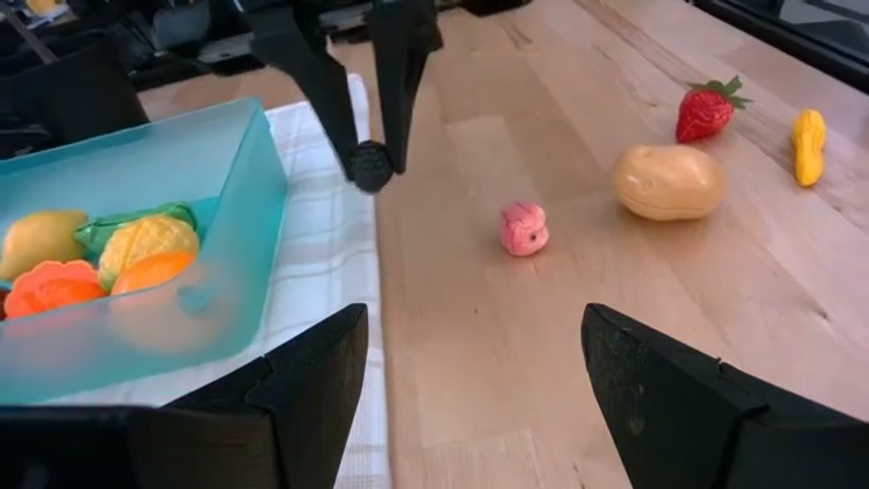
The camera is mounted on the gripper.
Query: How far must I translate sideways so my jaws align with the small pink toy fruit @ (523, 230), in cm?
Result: Right by 3.6 cm
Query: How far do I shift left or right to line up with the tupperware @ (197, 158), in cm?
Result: Left by 19.8 cm
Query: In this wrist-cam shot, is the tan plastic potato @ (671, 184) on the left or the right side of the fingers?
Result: Right
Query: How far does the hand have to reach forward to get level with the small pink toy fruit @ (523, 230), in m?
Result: 0.134 m
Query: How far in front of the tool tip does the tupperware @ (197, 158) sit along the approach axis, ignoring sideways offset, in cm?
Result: 24.5 cm
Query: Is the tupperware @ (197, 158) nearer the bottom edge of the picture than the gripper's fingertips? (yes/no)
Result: No
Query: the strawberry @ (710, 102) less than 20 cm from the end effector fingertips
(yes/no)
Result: No
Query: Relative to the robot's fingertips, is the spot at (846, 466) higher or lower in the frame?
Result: Lower
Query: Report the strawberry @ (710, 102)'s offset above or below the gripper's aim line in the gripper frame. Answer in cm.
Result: Up by 4.9 cm
